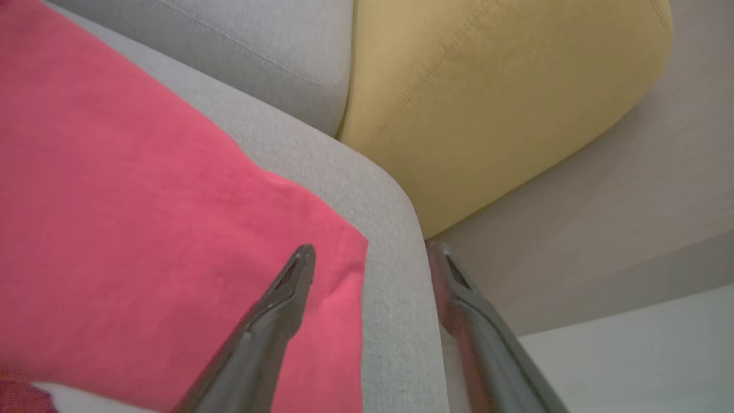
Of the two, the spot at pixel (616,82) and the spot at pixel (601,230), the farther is the spot at pixel (601,230).
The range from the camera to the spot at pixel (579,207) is 43.4 centimetres.
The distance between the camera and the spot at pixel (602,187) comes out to 41.2 centimetres.
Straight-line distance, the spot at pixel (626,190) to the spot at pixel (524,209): 14.6 centimetres.
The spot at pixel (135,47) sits 24.2 centimetres from the camera.
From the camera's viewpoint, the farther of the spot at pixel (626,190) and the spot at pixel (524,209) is the spot at pixel (524,209).
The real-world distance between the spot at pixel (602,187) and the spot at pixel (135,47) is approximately 59.1 centimetres.
